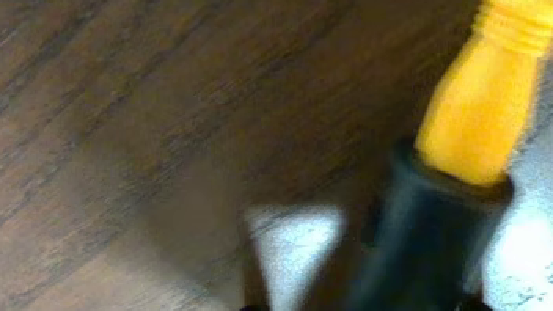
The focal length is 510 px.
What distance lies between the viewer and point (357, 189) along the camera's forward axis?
0.08 metres

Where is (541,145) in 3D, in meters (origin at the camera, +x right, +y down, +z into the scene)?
(0.040, -0.002, 0.072)

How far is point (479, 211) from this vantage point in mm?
73

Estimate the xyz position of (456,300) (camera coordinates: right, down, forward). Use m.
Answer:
(0.031, 0.025, 0.085)

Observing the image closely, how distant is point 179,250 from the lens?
0.09 meters

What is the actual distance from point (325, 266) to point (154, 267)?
3.0cm

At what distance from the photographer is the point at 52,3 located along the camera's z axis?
73mm

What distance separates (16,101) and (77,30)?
0.62 inches

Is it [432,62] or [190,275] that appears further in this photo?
[190,275]

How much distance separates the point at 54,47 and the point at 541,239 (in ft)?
0.26

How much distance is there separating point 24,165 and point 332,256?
51 mm

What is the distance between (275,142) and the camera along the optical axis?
78 mm

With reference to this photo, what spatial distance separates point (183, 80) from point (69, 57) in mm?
16

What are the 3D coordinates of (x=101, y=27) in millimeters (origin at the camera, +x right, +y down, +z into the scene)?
(-23, -17, 74)

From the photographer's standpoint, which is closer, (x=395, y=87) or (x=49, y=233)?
(x=395, y=87)

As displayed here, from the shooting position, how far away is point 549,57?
0.215 feet

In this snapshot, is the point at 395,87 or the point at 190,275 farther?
the point at 190,275

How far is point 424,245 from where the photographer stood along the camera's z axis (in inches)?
3.03

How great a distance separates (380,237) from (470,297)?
0.02 meters

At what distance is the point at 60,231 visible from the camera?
93 millimetres

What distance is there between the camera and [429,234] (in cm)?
7.6
